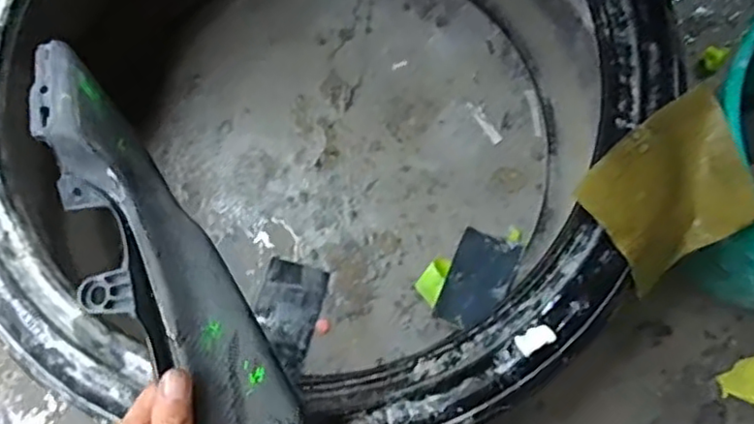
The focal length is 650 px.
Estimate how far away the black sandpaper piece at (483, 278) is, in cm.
72.1
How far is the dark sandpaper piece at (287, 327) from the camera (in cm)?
73.5
